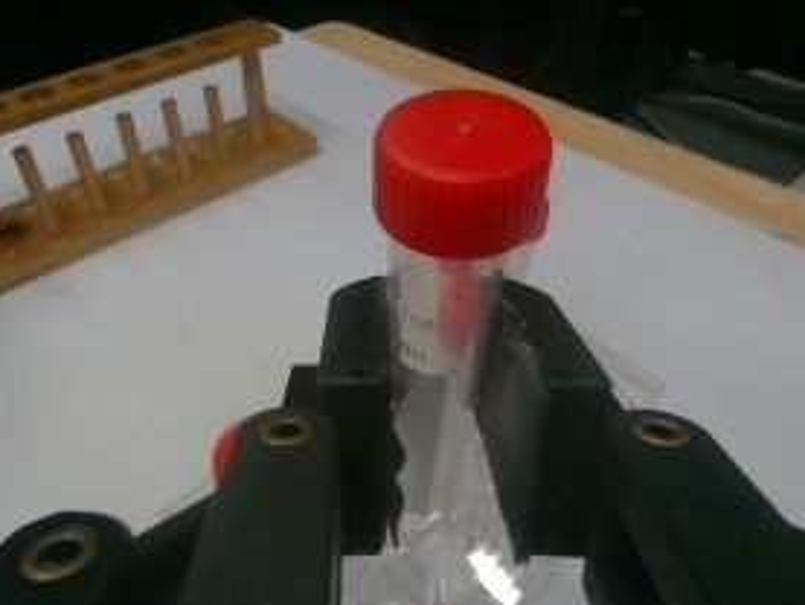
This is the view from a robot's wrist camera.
- Placing ten identical items end to end, which would make the shorter row: ten of the wooden tube rack at pixel x=27, y=237 or the red cap at pixel x=463, y=138?
1) the wooden tube rack
2) the red cap
- 2
- If the wooden tube rack at pixel x=27, y=237 were shoved to the left across the picture, would it head toward the edge or the middle?
1) the middle
2) the edge
- 2
- Suppose the length of the wooden tube rack at pixel x=27, y=237 minus the length of the red cap at pixel x=463, y=138 came out below zero. Must something have gone wrong?
1) no
2) yes
- 2
